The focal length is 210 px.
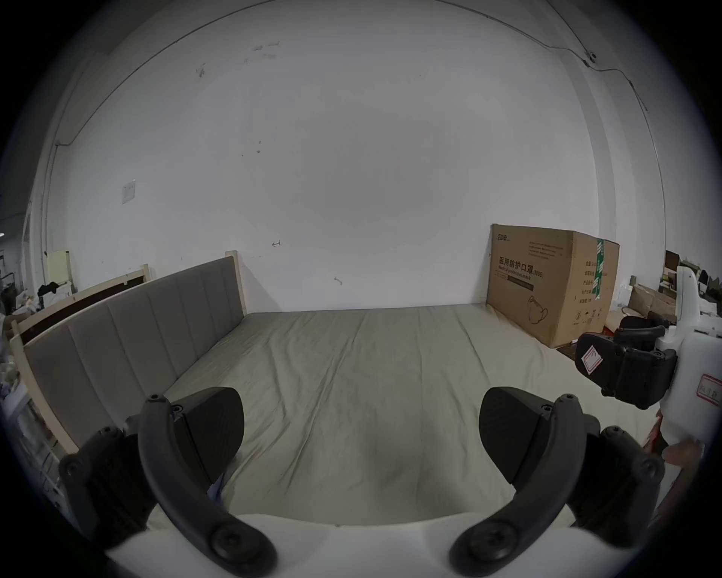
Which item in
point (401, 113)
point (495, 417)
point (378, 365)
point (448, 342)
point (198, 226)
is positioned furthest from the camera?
point (198, 226)

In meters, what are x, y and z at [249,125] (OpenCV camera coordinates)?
(-0.640, -0.947, 0.879)

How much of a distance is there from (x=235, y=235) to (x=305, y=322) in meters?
0.650

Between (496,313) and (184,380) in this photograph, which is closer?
(184,380)

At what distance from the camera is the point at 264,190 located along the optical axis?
1.007 m

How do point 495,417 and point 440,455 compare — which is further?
point 440,455

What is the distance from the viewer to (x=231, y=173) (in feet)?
3.151

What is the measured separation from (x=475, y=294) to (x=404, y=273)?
1.602ft

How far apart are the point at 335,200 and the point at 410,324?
726 mm

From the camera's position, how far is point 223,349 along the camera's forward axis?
0.769 meters

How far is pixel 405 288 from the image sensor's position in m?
1.189

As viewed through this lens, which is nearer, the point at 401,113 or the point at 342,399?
the point at 342,399

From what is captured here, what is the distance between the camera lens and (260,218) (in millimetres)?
1049

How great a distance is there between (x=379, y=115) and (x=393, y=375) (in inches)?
48.73

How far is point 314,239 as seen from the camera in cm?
109.9

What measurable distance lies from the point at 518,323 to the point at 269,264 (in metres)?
1.373

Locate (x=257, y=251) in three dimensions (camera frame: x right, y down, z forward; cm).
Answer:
(-58.2, -21.5, 109.8)

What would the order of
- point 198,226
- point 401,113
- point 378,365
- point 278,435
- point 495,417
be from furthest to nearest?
1. point 198,226
2. point 401,113
3. point 378,365
4. point 278,435
5. point 495,417

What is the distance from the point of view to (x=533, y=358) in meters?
0.606

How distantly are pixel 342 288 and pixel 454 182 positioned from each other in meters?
0.870

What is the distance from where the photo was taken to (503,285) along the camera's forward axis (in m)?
1.038

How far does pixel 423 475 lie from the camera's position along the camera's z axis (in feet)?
1.006

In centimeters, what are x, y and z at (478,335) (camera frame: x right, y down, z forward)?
(50.9, 19.9, 82.6)
